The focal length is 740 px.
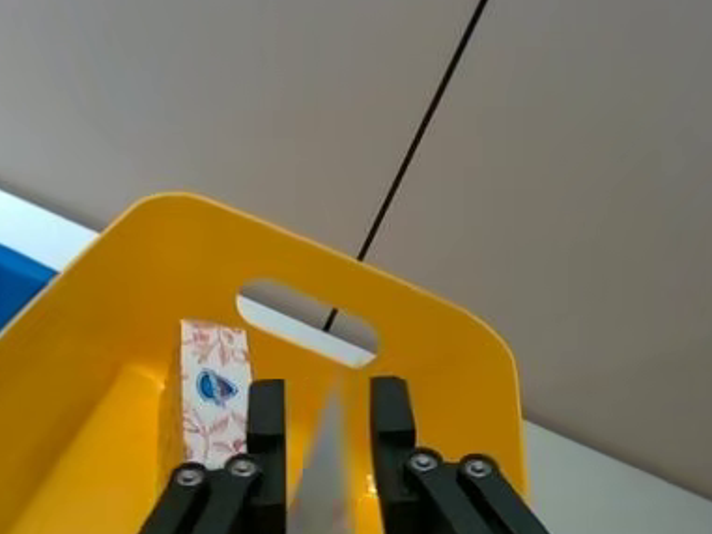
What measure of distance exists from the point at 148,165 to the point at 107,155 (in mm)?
29

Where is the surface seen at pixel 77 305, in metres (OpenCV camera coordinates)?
(-0.109, 0.015, 0.281)

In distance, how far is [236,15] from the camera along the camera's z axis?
0.418 metres

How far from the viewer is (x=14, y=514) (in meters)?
0.270

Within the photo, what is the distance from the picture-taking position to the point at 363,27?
0.408 metres

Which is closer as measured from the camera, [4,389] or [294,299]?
[4,389]

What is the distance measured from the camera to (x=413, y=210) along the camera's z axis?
45.9 centimetres

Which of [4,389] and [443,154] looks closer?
[4,389]

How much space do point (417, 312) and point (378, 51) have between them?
170 mm

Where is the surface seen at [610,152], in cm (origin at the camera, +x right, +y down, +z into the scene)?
(13.8, -6.2, 41.6)

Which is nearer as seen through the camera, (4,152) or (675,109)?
(675,109)

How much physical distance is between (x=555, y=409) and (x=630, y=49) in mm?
242

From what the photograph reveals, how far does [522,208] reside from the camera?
1.453 ft

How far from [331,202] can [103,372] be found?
0.627 feet

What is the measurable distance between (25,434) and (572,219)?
0.319 m

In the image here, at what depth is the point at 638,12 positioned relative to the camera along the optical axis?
379mm

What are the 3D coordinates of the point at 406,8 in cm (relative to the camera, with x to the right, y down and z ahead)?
(2.6, -13.6, 39.9)

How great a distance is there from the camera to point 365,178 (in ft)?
1.491

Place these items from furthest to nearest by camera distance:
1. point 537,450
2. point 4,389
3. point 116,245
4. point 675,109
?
point 537,450 > point 675,109 > point 116,245 > point 4,389

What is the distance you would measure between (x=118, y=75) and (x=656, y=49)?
302 mm

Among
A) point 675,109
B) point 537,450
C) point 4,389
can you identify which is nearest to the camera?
point 4,389

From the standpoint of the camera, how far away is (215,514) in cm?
13.8

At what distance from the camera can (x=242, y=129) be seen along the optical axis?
45.3 cm
